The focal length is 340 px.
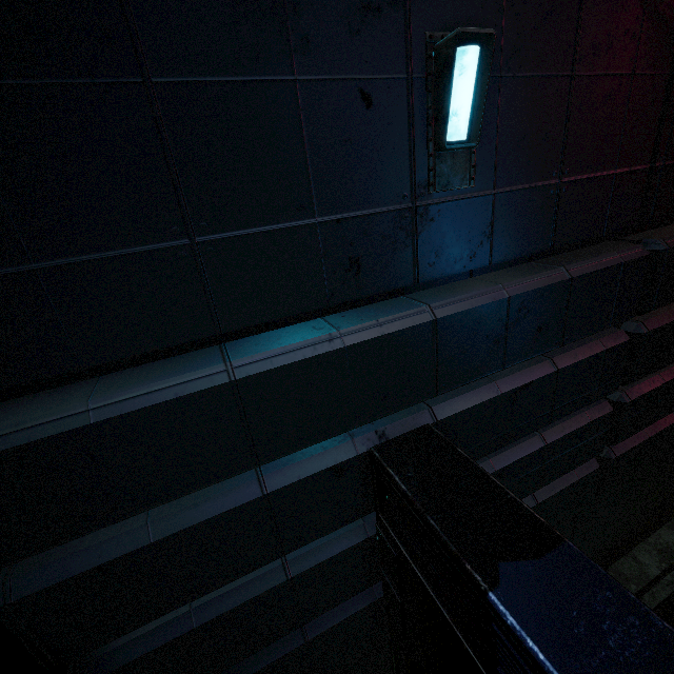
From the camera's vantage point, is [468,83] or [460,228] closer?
[468,83]

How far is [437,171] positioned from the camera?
93.9 inches

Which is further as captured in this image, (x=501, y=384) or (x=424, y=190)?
(x=501, y=384)

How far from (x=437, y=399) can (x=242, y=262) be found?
6.72 feet

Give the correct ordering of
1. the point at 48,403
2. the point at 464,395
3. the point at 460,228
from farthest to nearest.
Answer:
the point at 464,395 → the point at 460,228 → the point at 48,403

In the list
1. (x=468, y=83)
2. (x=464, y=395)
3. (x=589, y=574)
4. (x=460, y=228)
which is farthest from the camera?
(x=464, y=395)

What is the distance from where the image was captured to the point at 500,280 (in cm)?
291

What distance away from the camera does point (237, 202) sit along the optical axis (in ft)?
6.36

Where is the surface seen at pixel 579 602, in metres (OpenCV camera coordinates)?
(1.11, 1.22, 1.54)

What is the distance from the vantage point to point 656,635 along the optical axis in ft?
4.61

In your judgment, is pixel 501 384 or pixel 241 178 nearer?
pixel 241 178

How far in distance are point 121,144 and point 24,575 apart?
8.19 feet

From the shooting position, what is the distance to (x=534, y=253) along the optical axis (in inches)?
120

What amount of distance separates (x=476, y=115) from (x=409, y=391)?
200 cm

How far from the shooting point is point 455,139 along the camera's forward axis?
7.48 ft

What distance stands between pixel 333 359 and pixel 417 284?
112 cm

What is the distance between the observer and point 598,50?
2.62 metres

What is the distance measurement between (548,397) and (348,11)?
142 inches

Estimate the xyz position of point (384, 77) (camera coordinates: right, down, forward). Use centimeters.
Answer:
(29, -158, 205)

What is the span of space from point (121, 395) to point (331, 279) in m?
1.44

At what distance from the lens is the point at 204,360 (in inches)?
84.4

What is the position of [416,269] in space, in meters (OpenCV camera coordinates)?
(0.61, -0.52, 2.58)

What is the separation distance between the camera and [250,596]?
2682 millimetres
